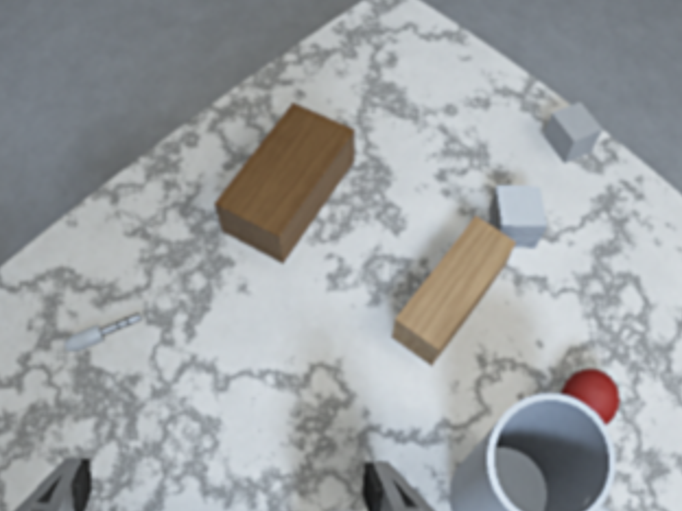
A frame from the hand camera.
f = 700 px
1. If you measured straight from the block at (453,291) to the plug at (97,333) with a ruler, what would you get?
1: 38.3 cm 2: 23.8 cm
2: 23.8 cm
2. I'd like to know the distance between the ball at (595,391) and the mug at (541,479).
1: 6.5 cm 2: 12.8 cm
1: 6.5 cm
3. what is distance of the spot at (274,7) to the camera
1: 166.0 cm 2: 82.0 cm
1: 166.0 cm
4. Tell me how far into the scene the plug at (97,333) sits, measured from the camera.
1: 22.8 cm 2: 174.5 cm 3: 44.9 cm 4: 88.5 cm
3: 44.9 cm
